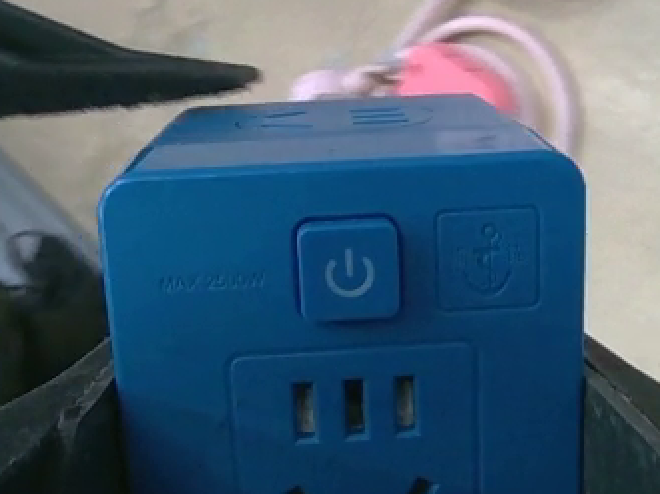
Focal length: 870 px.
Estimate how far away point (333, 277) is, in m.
0.10
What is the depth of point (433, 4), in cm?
40.8
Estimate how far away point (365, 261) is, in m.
0.10
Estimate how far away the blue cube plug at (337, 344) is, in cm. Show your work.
Real size ≈ 5.8 cm
Endpoints: (113, 361), (583, 327)
Size in the image = √((583 − 113)² + (361 − 327)²) = 471 px
Depth = focal length × real size / size in the image = 870 × 5.8 / 471 = 10.7 cm
